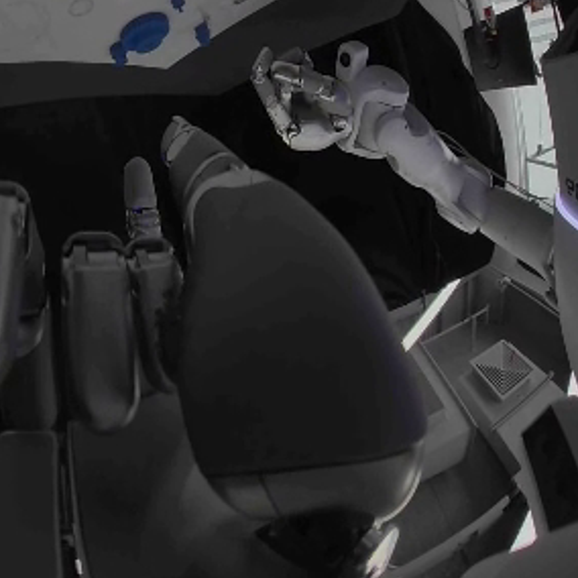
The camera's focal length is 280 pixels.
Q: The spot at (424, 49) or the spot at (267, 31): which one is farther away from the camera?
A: the spot at (424, 49)
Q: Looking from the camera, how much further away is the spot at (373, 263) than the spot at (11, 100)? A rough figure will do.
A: approximately 115 centimetres
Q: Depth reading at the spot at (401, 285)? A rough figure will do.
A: approximately 141 centimetres
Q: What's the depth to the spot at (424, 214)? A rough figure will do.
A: approximately 130 centimetres
